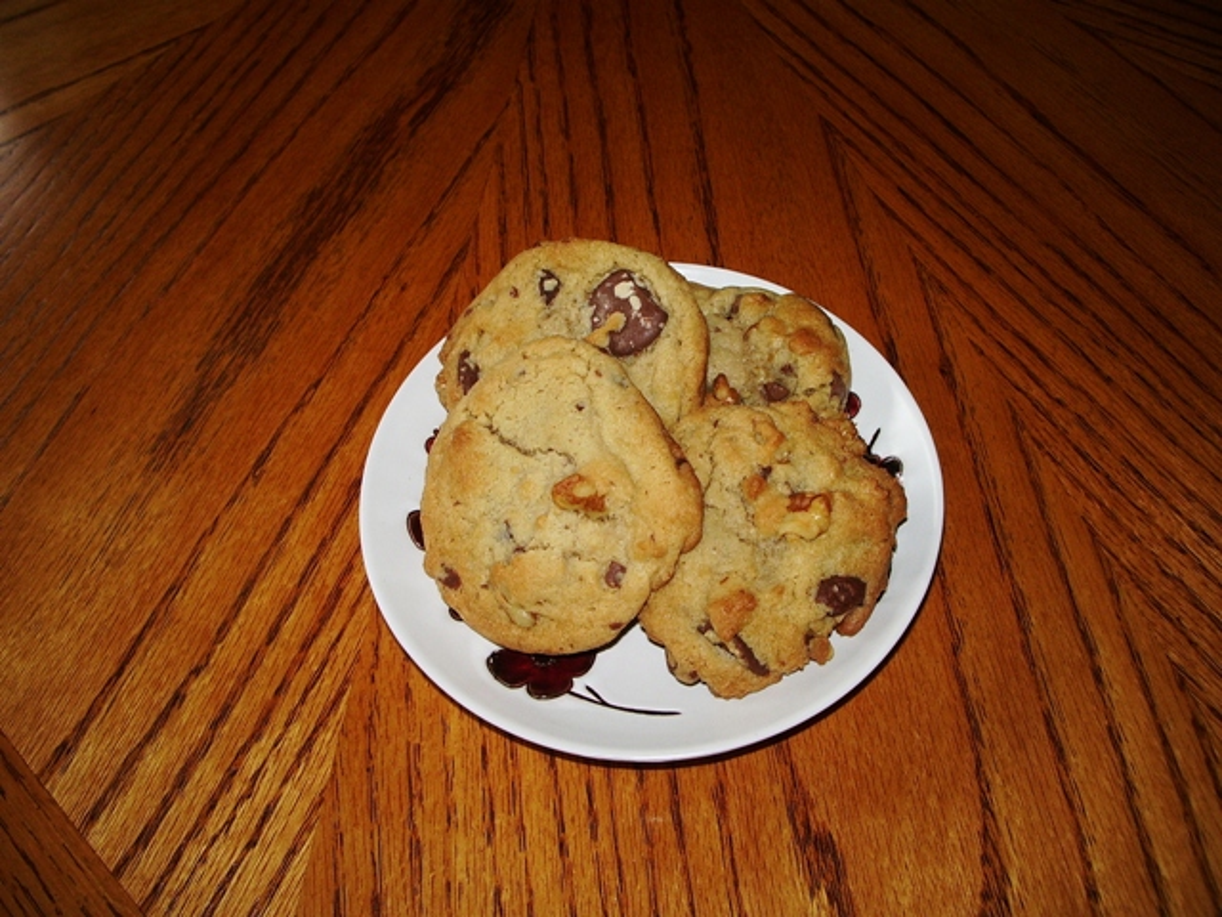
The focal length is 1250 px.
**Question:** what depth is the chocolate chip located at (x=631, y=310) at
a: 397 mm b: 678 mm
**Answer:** a

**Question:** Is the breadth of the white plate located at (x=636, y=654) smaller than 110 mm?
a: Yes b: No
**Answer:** b

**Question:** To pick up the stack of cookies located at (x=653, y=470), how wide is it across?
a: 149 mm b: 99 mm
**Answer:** a

